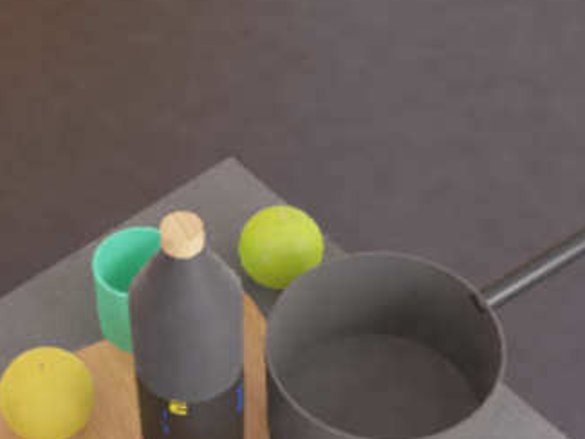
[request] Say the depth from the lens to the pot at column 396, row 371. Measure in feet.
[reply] 4 feet
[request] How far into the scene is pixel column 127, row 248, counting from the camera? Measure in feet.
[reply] 4 feet
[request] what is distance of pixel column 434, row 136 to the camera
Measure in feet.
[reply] 9 feet
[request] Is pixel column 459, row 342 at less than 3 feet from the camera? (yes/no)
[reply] No
